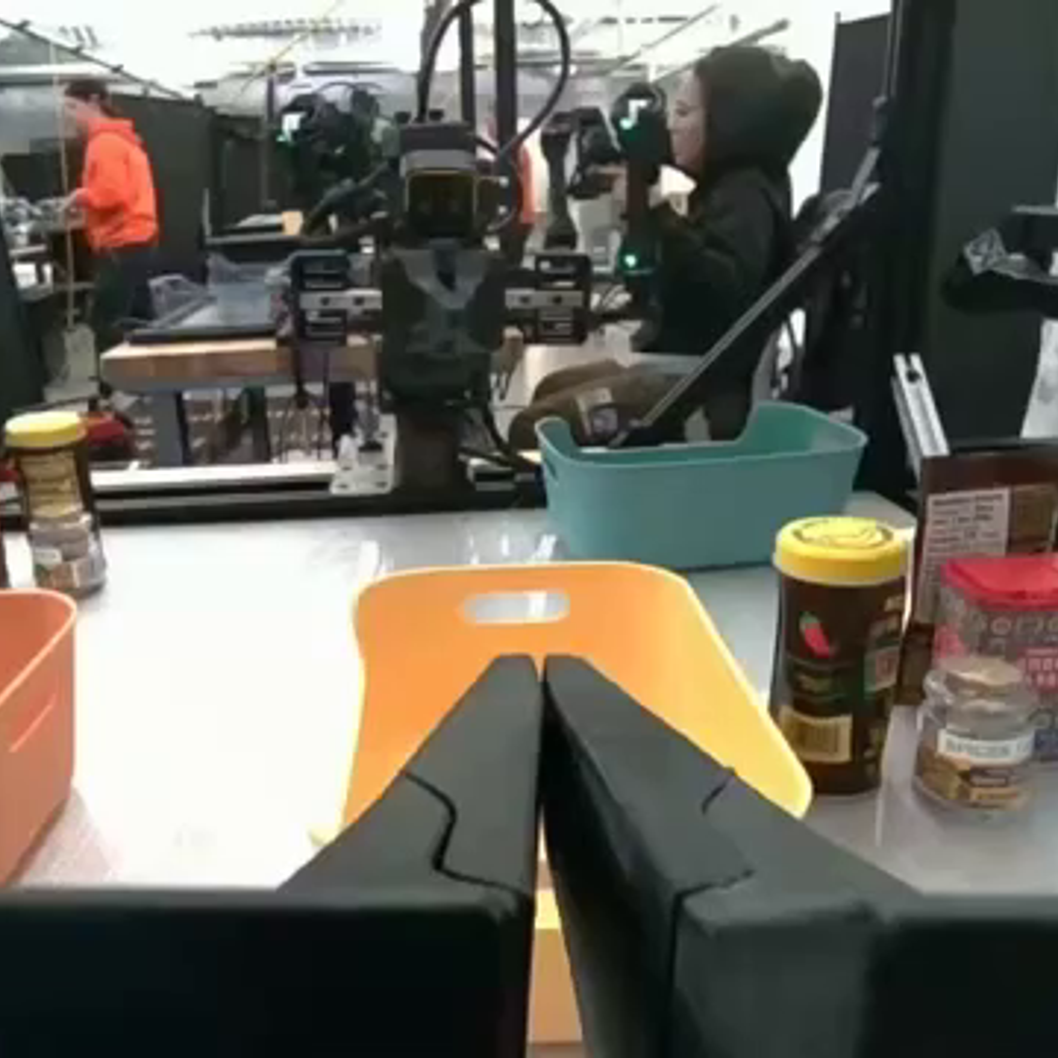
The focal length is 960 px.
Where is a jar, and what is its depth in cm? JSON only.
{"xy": [977, 692], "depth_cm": 36.0}
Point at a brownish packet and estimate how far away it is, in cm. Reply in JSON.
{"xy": [991, 495], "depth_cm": 41.9}
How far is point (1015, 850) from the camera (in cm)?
35.7
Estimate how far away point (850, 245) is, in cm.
72.3
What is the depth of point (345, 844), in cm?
6.4
